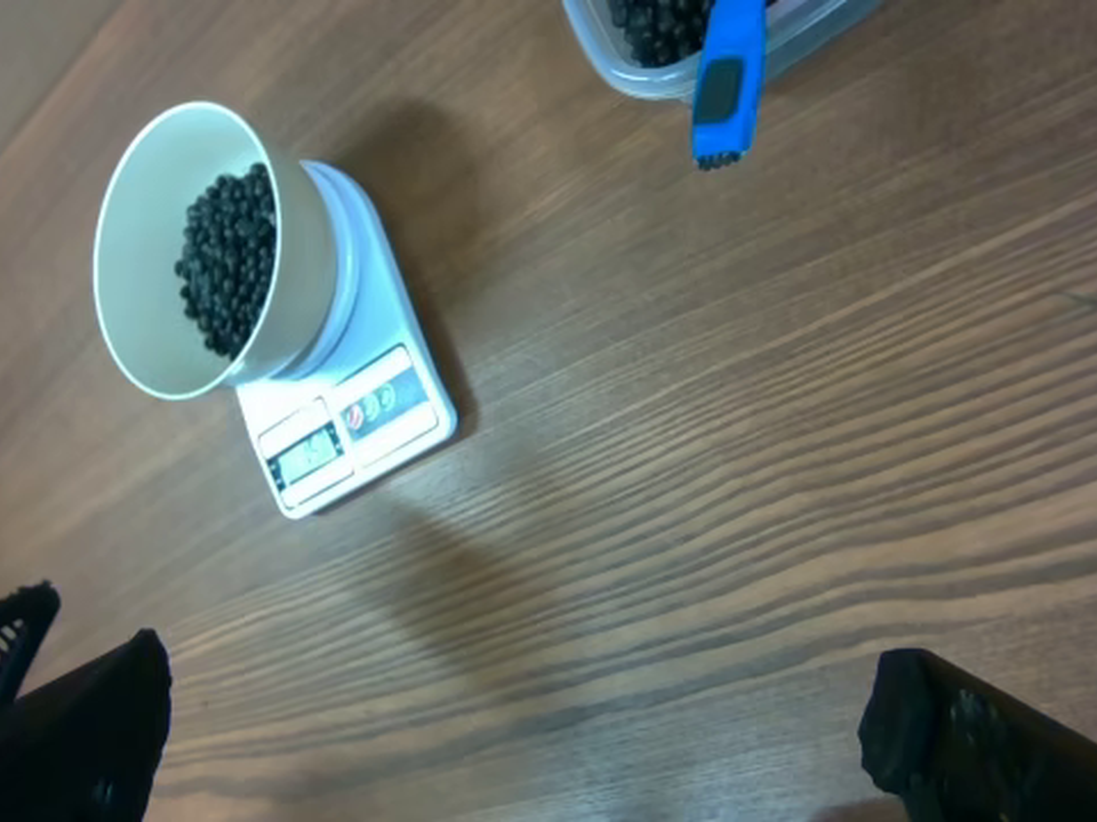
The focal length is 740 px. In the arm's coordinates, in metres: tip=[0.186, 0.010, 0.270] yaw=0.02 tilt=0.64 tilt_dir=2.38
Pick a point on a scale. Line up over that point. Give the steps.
Scale: at (350, 412)
Spot straight below the gripper: (819, 491)
Offset right in the picture ≈ -0.272 m
Offset up in the picture ≈ 0.036 m
Picture right, in the arm's axes = (cos(yaw), sin(yaw)) = (cos(0.02), sin(0.02)) = (1.000, 0.020)
Picture up, in the arm's axes = (-sin(yaw), cos(yaw)) = (-0.020, 1.000)
Move = offset right × picture right + offset up × picture up = -0.272 × (1.000, 0.020) + 0.036 × (-0.020, 1.000) = (-0.273, 0.031) m
Target = tip + move = (0.186, 0.010) + (-0.273, 0.031) = (-0.087, 0.041) m
Distance to move = √((-0.273)² + 0.031²) = 0.275 m
Already lined up (within 0.02 m)? 0.275 ≥ 0.02, so no
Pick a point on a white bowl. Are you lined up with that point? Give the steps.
White bowl: at (199, 144)
Spot straight below the gripper: (819, 491)
Offset right in the picture ≈ -0.343 m
Offset up in the picture ≈ 0.197 m
Picture right, in the arm's axes = (cos(yaw), sin(yaw)) = (cos(0.02), sin(0.02)) = (1.000, 0.020)
Picture up, in the arm's axes = (-sin(yaw), cos(yaw)) = (-0.020, 1.000)
Move = offset right × picture right + offset up × picture up = -0.343 × (1.000, 0.020) + 0.197 × (-0.020, 1.000) = (-0.347, 0.190) m
Target = tip + move = (0.186, 0.010) + (-0.347, 0.190) = (-0.161, 0.200) m
Distance to move = √((-0.347)² + 0.190²) = 0.396 m
Lined up (within 0.02 m)? 0.396 ≥ 0.02, so no
